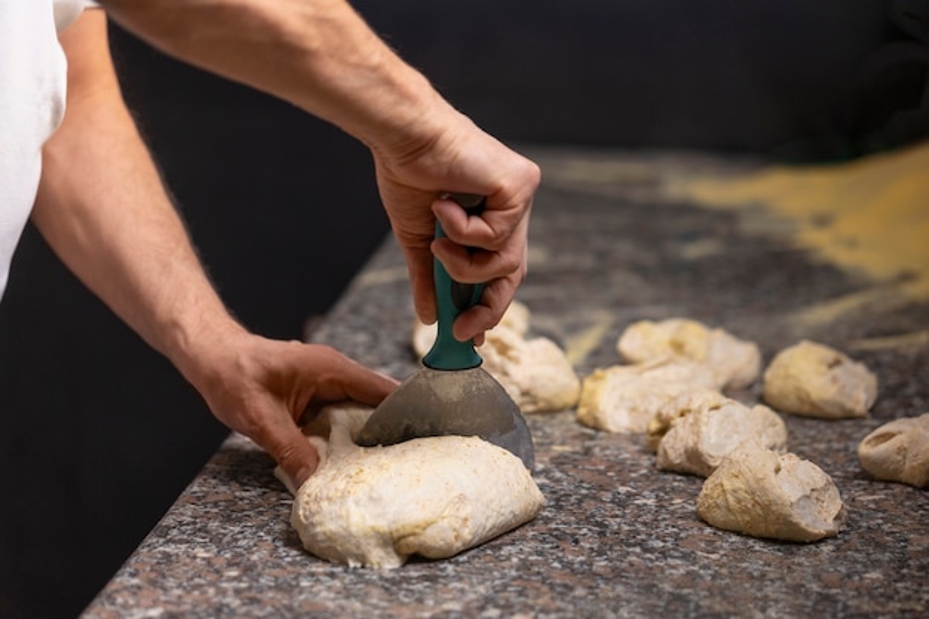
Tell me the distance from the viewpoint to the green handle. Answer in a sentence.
Its depth is about 4.2 ft.
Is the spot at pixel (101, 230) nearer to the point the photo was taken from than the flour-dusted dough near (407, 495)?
no
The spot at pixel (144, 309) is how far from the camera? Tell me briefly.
Depth: 4.7 ft.
